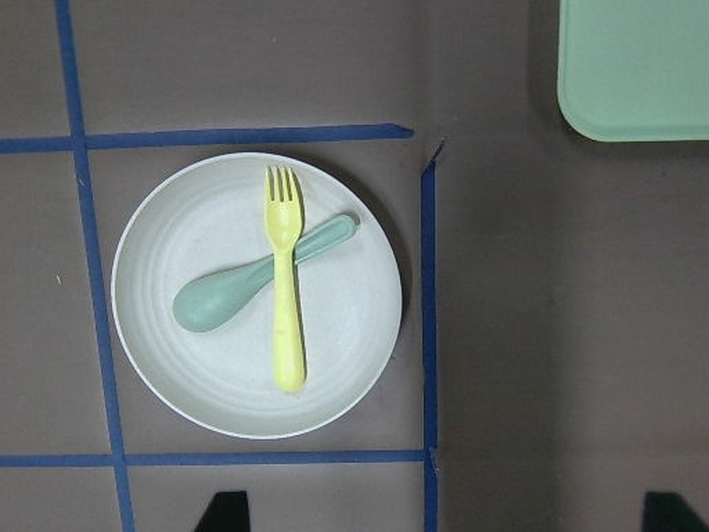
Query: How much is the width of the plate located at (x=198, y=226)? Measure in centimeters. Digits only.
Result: 20.2
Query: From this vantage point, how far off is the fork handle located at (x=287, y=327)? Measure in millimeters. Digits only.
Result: 461
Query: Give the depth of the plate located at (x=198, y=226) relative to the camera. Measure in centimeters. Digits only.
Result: 45.5
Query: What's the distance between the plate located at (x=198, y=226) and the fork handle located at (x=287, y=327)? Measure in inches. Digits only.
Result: 3.7
